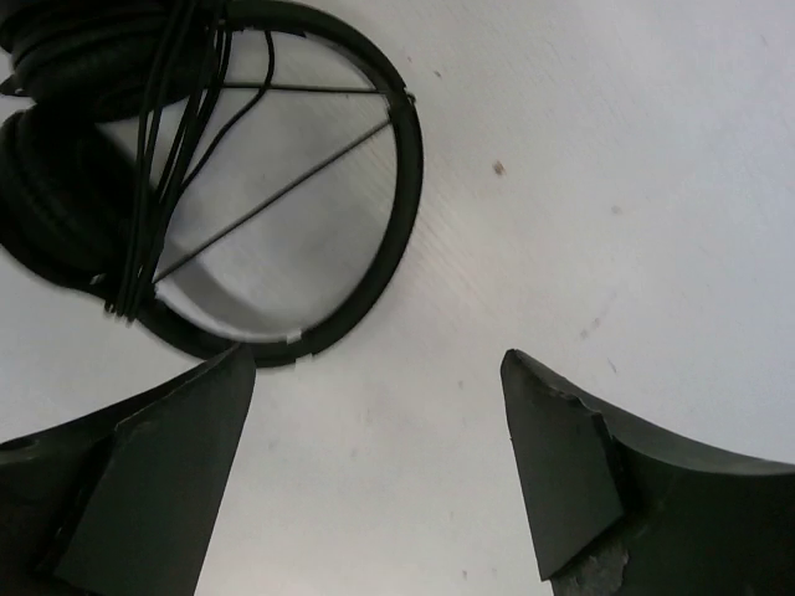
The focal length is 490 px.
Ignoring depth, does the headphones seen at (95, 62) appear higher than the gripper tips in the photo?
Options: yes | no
yes
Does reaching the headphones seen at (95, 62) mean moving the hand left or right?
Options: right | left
left
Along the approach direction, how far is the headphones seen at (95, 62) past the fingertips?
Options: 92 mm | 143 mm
92 mm
